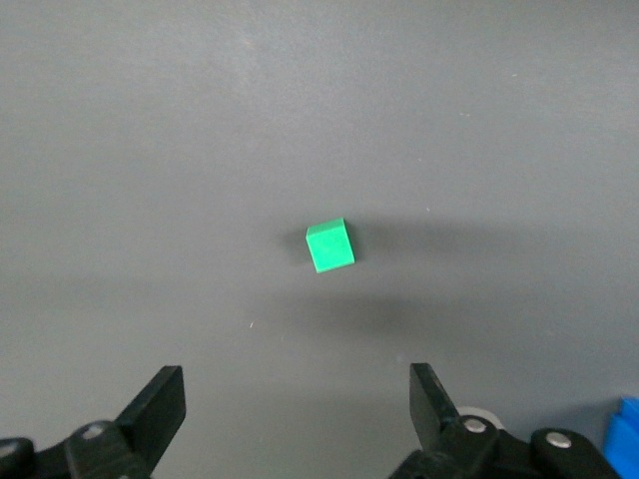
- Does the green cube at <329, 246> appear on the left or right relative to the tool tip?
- Right
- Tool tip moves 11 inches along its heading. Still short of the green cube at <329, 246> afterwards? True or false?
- False
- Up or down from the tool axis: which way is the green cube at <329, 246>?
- Up
